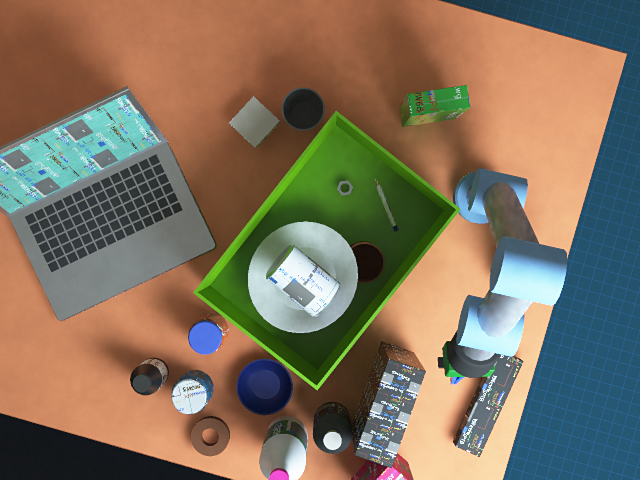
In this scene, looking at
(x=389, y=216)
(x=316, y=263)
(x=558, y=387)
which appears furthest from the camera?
(x=558, y=387)

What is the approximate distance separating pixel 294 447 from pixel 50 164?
63.3cm

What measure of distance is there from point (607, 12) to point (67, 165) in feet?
4.796

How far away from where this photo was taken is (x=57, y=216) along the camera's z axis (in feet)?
5.832

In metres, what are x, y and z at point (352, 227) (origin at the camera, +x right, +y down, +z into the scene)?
(0.059, -0.023, 1.784)

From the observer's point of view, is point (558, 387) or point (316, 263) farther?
point (558, 387)

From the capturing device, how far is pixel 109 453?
7.179ft

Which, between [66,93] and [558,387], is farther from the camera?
[558,387]

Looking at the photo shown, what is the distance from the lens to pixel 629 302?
2497 mm

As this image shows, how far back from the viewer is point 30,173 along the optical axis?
168.7 centimetres

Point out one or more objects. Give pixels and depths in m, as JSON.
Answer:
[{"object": "jar", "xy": [208, 334], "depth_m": 1.682}, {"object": "bowl", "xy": [264, 387], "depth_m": 1.790}]

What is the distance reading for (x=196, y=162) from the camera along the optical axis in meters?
1.786

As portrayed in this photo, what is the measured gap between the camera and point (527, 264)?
3.927ft

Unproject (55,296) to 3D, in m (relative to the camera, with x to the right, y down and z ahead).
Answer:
(-0.478, 0.102, 1.782)

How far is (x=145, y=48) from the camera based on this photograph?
1.782 m

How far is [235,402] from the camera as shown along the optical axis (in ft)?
5.891

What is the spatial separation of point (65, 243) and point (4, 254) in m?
0.117

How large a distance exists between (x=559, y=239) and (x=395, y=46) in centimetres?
45.8
